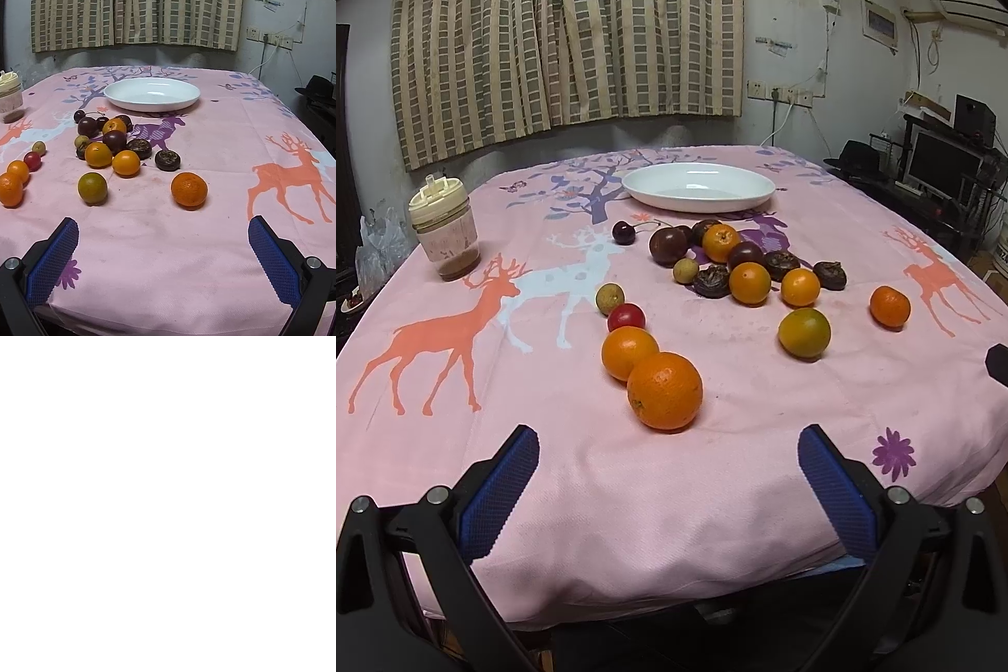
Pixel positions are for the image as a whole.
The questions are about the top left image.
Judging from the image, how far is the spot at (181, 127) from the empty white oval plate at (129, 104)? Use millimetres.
roughly 125 millimetres
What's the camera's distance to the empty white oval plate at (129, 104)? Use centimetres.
roughly 43.5 centimetres
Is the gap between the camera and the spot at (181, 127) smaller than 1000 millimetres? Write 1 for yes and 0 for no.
1
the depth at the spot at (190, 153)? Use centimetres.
roughly 33.9 centimetres
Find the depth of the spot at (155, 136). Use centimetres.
roughly 38.2 centimetres
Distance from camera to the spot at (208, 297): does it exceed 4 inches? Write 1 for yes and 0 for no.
1
